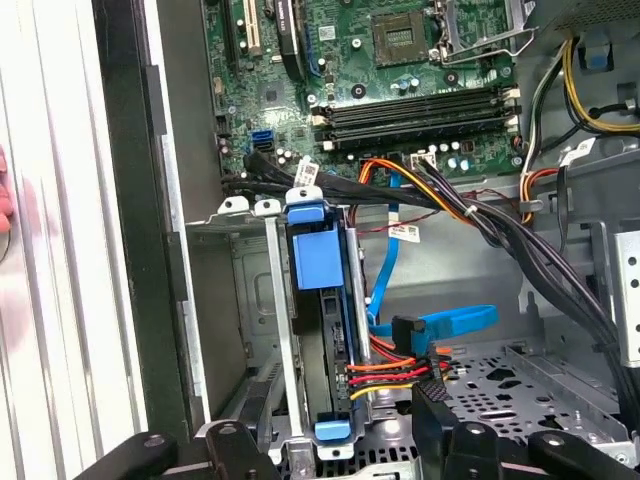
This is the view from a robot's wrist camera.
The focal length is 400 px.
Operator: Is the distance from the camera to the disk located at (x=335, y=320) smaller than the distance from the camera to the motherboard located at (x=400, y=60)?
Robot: yes
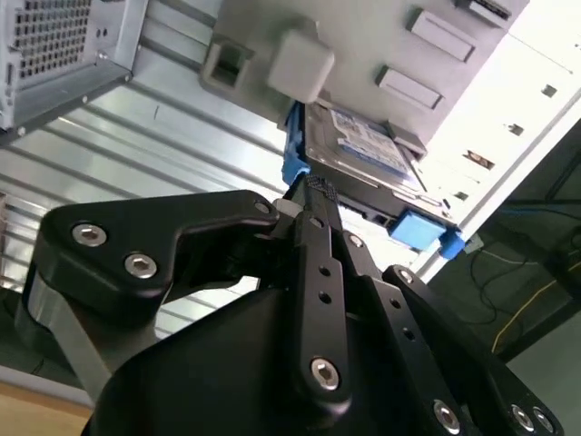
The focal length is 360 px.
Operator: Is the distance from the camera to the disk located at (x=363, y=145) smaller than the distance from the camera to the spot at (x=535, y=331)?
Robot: yes
